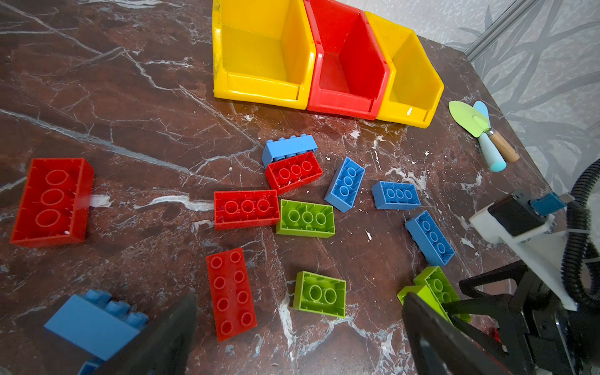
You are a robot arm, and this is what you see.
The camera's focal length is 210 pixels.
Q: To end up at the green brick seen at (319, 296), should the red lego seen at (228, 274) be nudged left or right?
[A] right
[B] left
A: [A]
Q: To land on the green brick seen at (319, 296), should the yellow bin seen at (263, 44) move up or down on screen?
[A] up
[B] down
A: [B]
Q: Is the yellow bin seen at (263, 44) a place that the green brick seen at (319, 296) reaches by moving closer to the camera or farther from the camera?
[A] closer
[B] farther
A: [B]
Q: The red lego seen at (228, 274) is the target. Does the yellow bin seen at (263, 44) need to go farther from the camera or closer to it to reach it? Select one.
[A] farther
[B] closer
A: [B]
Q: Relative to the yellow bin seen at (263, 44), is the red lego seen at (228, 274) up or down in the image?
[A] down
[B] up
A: [A]
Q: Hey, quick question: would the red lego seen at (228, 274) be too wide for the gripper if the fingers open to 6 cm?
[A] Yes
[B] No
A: [B]
